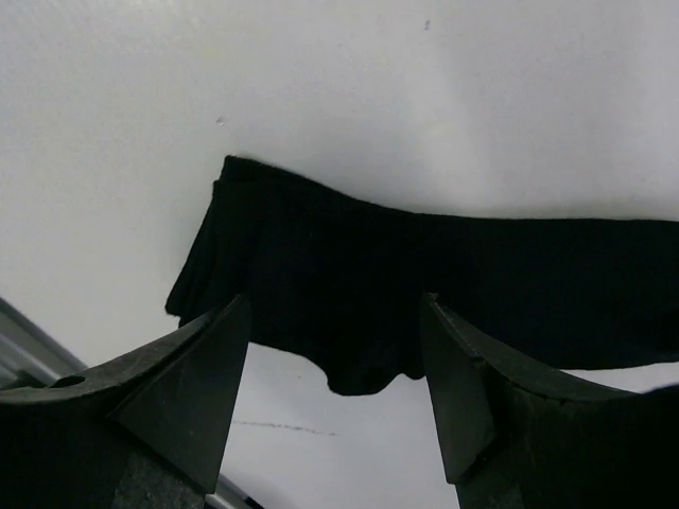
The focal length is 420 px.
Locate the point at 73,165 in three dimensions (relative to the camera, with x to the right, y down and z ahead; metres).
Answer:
(-0.106, -0.034, 0.160)

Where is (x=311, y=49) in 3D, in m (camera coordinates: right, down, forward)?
(-0.013, -0.070, 0.142)

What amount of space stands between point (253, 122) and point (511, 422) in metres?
0.132

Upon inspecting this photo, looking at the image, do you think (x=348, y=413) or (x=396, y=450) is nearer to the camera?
(x=348, y=413)

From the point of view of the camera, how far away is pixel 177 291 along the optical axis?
6.77 inches

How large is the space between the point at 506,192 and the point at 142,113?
5.72 inches

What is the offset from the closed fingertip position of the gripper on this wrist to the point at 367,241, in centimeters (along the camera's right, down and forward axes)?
(1.3, -2.3, 2.6)

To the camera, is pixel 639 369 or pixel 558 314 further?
pixel 639 369

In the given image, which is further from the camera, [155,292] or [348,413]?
[348,413]

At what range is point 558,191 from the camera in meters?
0.175

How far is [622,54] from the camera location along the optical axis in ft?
0.483

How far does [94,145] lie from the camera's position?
0.156 metres

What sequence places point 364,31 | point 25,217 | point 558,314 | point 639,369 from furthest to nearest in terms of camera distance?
point 639,369 > point 558,314 > point 25,217 > point 364,31

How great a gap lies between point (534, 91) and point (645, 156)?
5.8cm

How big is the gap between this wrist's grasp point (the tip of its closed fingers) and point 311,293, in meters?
0.039

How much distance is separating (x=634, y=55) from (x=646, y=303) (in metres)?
0.108

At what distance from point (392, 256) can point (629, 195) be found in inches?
4.15

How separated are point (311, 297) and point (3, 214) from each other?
131 millimetres

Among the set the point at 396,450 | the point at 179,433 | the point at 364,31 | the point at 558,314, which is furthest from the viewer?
the point at 396,450

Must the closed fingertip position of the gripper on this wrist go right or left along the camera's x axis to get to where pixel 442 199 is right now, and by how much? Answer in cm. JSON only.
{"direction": "right", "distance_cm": 4.5}

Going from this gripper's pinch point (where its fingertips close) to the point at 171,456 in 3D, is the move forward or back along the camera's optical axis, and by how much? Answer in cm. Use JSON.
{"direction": "back", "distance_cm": 6.5}

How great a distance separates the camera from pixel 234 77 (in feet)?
0.479

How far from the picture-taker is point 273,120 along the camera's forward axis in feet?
0.506

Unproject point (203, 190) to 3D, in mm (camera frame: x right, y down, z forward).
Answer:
(-58, -25, 168)

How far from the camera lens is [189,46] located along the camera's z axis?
0.460 ft

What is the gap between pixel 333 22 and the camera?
0.138m

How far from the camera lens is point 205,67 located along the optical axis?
5.66 inches
